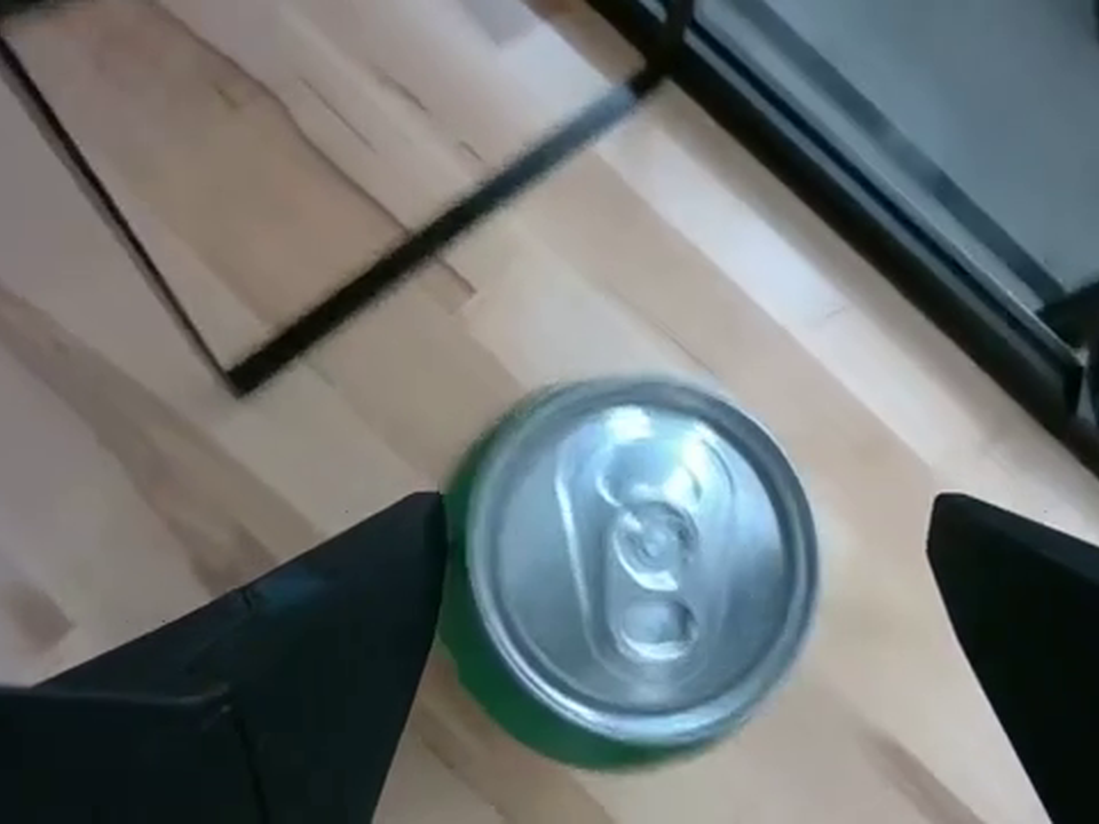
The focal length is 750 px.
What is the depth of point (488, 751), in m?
0.204
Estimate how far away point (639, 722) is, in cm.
10.4
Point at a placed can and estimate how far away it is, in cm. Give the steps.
Location: (628, 605)
Endpoints: (630, 381), (630, 765)
Size in pixels = 765 − 381 = 384 px
Real size ≈ 5.7 cm
Depth = focal length × real size / size in pixels = 750 × 5.7 / 384 = 11.1 cm
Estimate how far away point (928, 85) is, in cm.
159.0
